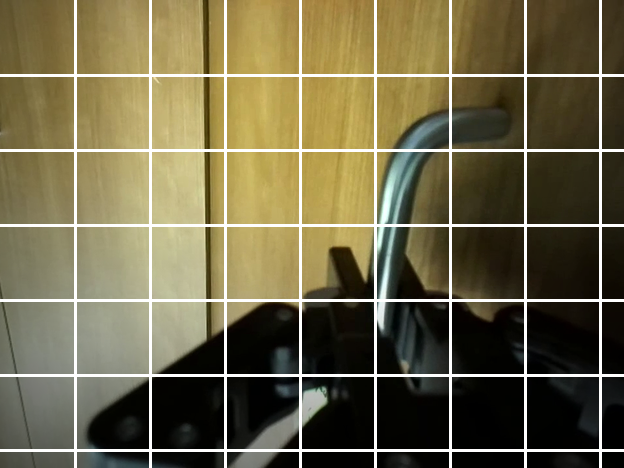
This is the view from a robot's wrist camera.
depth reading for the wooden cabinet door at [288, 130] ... 40 cm.
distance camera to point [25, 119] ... 52 cm.
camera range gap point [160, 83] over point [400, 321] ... 30 cm.
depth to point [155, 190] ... 49 cm.
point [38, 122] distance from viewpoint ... 51 cm.
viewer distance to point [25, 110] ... 51 cm.
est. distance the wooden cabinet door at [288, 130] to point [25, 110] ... 32 cm.
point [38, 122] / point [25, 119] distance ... 2 cm.
